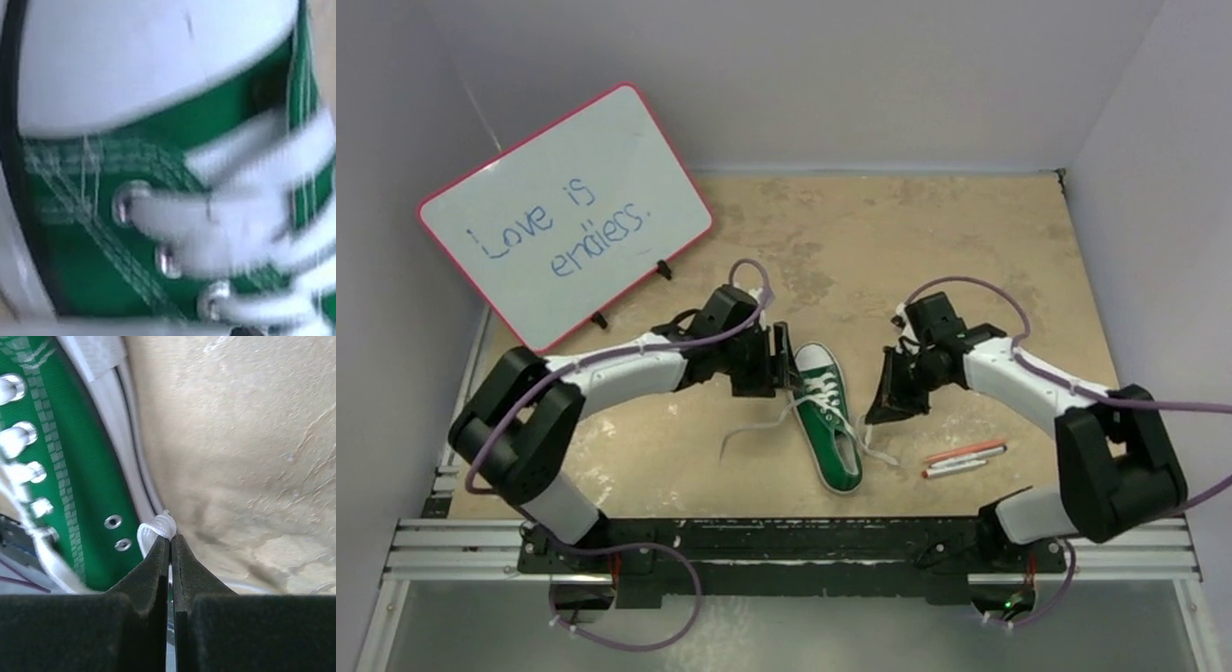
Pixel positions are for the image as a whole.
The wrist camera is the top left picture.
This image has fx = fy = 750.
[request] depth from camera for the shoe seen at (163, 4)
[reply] 141 mm
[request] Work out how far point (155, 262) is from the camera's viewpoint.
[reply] 159 mm
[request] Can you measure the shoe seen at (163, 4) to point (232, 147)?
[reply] 33 mm
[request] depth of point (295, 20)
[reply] 160 mm
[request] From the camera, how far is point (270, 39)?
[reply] 154 mm
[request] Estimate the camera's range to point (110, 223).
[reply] 156 mm
